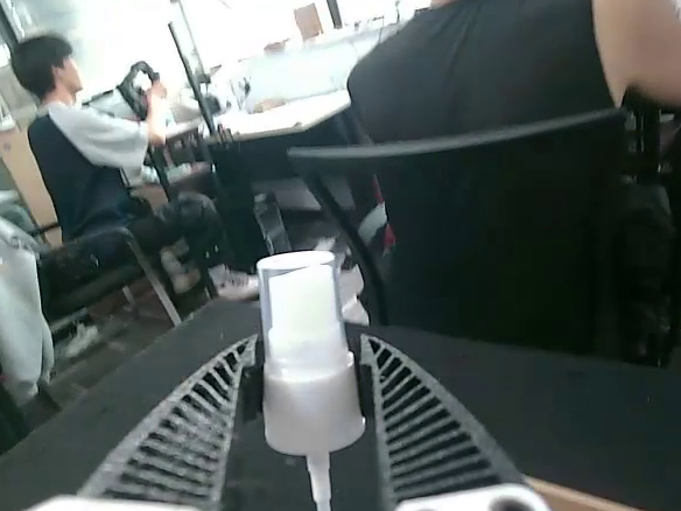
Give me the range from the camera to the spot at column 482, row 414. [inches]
Depth: 17.4 in.

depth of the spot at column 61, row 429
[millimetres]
It's 592 mm away.

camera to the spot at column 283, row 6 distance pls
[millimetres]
The camera is 2516 mm from the spot at column 283, row 6.

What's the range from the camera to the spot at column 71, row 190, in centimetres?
About 191.1 cm.

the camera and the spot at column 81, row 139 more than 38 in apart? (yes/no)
Yes.

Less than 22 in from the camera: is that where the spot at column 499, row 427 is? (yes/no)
Yes.

